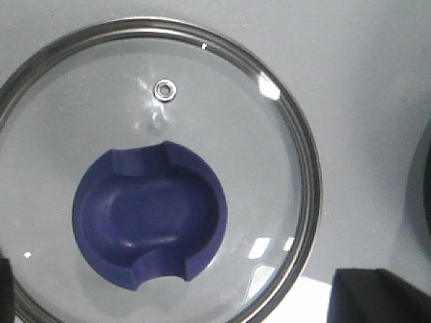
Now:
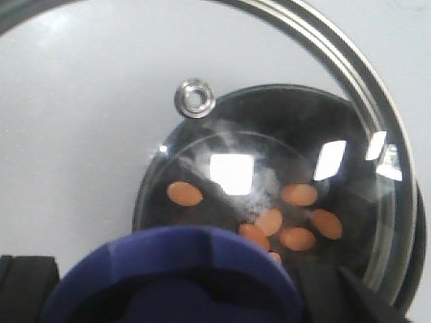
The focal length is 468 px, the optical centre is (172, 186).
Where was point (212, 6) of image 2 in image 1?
out of view
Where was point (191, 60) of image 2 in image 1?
out of view
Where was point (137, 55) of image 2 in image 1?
out of view
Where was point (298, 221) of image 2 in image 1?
out of view
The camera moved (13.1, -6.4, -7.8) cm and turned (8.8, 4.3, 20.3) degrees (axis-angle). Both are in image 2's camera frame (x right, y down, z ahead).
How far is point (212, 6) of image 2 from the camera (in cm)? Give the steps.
In image 1: out of view, so can't triangulate
Depth ~ 36.0 cm
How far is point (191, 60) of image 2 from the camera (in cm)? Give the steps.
In image 1: out of view, so can't triangulate
Depth ~ 35.5 cm
